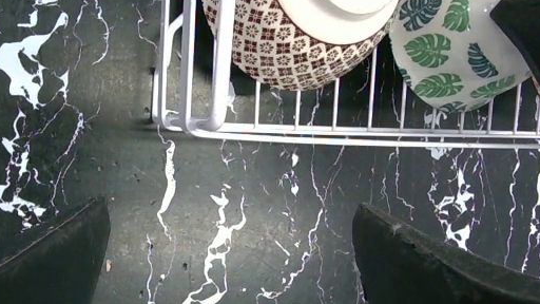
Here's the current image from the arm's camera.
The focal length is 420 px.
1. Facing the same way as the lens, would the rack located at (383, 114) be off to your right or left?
right
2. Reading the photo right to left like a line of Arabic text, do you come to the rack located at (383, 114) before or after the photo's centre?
before
